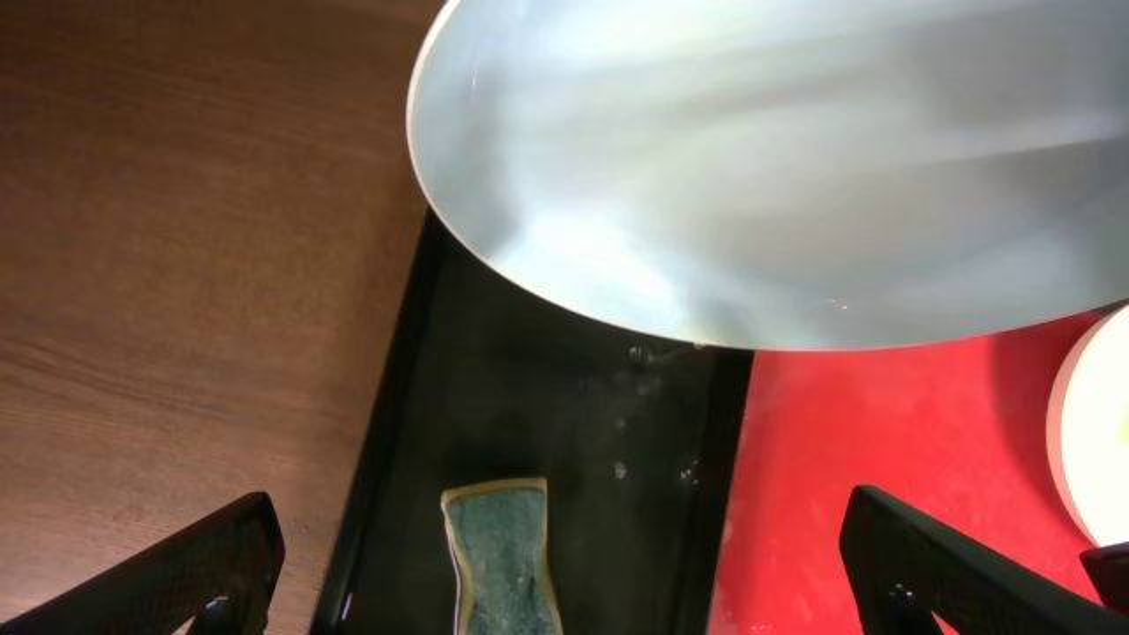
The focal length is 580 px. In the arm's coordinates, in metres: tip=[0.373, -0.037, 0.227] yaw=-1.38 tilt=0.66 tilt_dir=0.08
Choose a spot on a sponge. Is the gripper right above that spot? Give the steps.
Sponge: pixel (496, 512)
Spot straight below the gripper: (527, 461)
Gap right in the image ~ -0.016 m
Gap up in the image ~ -0.024 m
Image right, in the arm's axes = (cos(yaw), sin(yaw)) = (cos(-1.38), sin(-1.38)) = (0.190, -0.982)
Image up, in the arm's axes = (-sin(yaw), cos(yaw)) = (0.982, 0.190)
Move = gap right * image right + gap up * image up = -0.016 * (0.190, -0.982) + (-0.024) * (0.982, 0.190) = (-0.027, 0.011) m
New position = tip + move = (0.373, -0.037) + (-0.027, 0.011) = (0.346, -0.026) m
Distance to move = sqrt((-0.027)**2 + 0.011**2) = 0.029 m
Lined up (within 0.02 m)? 0.029 >= 0.02, so no
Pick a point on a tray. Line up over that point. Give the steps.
Tray: pixel (531, 390)
Spot straight below the gripper: (527, 461)
Gap right in the image ~ 0.002 m
Gap up in the image ~ 0.039 m
Image right, in the arm's axes = (cos(yaw), sin(yaw)) = (cos(-1.38), sin(-1.38)) = (0.190, -0.982)
Image up, in the arm's axes = (-sin(yaw), cos(yaw)) = (0.982, 0.190)
Move = gap right * image right + gap up * image up = 0.002 * (0.190, -0.982) + 0.039 * (0.982, 0.190) = (0.039, 0.005) m
New position = tip + move = (0.373, -0.037) + (0.039, 0.005) = (0.412, -0.032) m
Distance to move = sqrt(0.039**2 + 0.005**2) = 0.039 m
Lined up before moving (within 0.02 m)? 0.039 >= 0.02, so no
